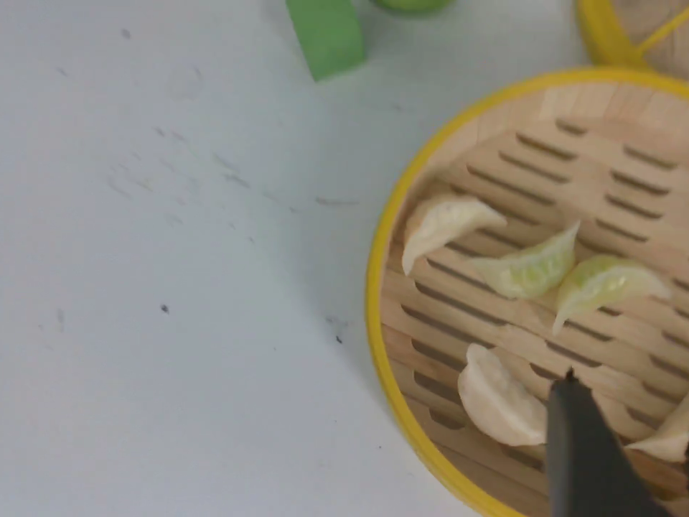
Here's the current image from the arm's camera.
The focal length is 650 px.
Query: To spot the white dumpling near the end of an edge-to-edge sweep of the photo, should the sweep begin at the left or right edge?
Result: left
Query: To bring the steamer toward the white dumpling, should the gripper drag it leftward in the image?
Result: no
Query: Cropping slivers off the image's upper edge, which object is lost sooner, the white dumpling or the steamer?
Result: the steamer
